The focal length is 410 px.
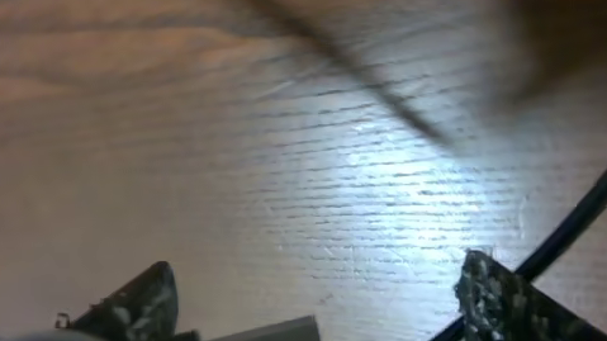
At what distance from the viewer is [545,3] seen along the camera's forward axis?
0.313 feet

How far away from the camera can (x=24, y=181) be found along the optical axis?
0.657 feet

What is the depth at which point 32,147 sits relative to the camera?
185 mm

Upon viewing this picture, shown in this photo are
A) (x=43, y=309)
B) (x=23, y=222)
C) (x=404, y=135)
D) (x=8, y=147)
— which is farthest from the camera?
(x=43, y=309)

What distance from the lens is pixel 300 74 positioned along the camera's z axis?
0.125 metres

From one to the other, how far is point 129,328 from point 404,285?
0.367 feet

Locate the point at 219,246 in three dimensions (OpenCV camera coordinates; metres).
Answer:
(-0.036, 0.032, 0.179)

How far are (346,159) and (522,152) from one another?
5.2 centimetres

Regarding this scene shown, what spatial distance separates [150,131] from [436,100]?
0.105 metres

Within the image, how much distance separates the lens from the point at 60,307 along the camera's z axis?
256mm

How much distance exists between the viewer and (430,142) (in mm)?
124

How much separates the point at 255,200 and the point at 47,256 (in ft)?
0.479

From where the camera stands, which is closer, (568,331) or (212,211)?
(568,331)

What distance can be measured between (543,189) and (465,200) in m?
0.022

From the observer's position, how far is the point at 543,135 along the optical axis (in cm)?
11.2

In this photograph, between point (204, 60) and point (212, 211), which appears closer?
point (204, 60)

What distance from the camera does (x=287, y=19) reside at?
118 mm

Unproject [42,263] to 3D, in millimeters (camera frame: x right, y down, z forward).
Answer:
(-147, 52, 235)

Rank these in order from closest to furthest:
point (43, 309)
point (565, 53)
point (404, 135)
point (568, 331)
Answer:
point (568, 331) → point (565, 53) → point (404, 135) → point (43, 309)

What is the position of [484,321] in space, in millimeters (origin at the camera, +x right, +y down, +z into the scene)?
(34, 28, 78)

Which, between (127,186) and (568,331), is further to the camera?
(127,186)

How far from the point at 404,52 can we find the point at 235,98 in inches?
2.27

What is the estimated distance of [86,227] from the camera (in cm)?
20.3
